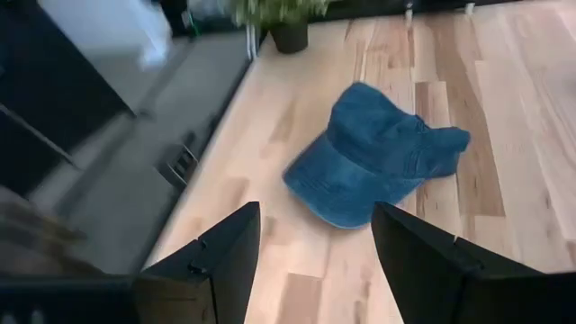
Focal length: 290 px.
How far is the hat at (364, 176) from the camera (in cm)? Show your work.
True size ~ 16.6 cm
Opposite edges: (331, 223), (411, 114)
Apparent size = sqrt((411 - 331)**2 + (223 - 114)**2) = 135 px
Depth = focal length * true size / apparent size = 290 * 16.6 / 135 = 35.7 cm
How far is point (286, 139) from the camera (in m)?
0.457
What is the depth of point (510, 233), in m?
0.293
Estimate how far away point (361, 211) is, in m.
0.322
